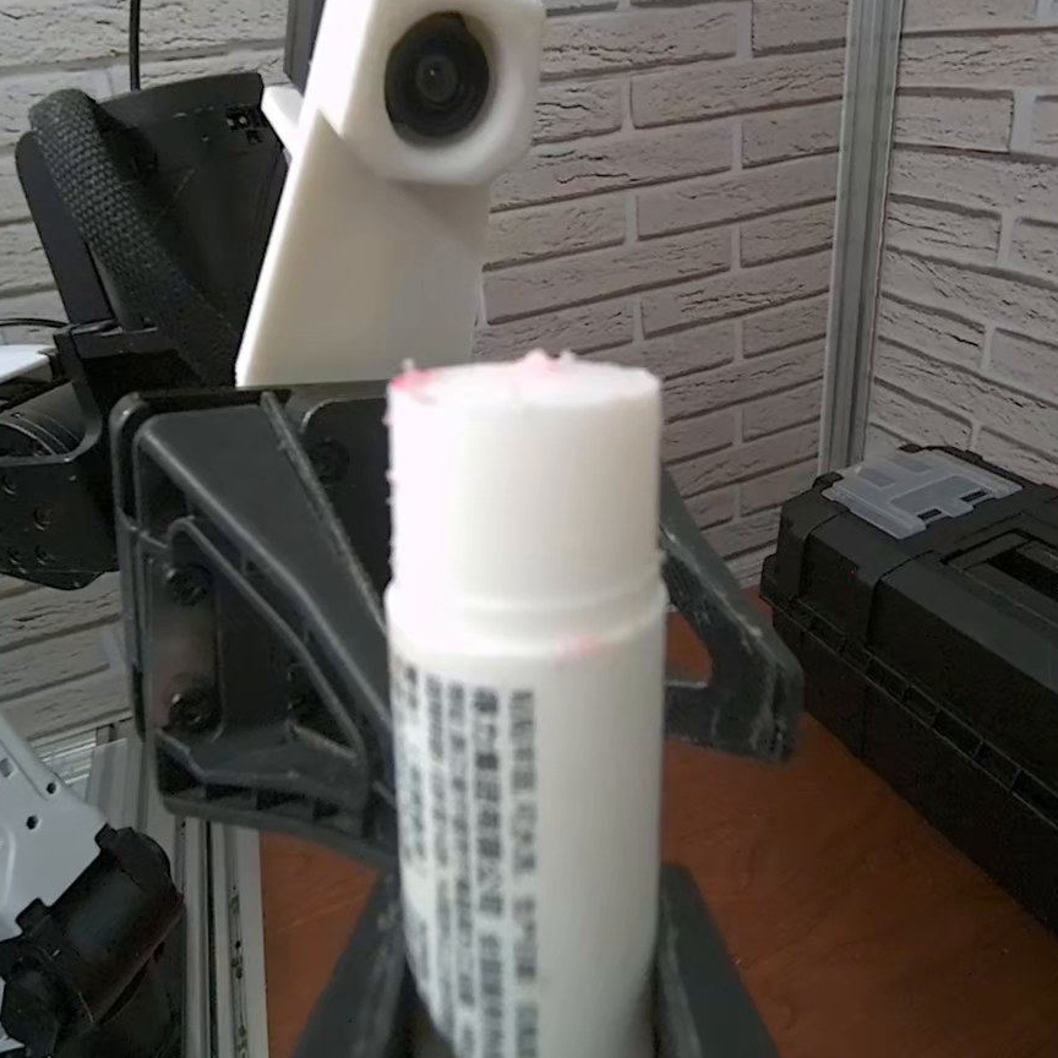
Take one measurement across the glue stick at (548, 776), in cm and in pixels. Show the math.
True size ~ 2.1 cm
Edges: (397, 776), (659, 776)
Size in pixels = 659 - 397 = 262 px
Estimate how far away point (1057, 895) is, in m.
0.508
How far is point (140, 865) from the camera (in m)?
0.487
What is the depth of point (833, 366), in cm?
94.9
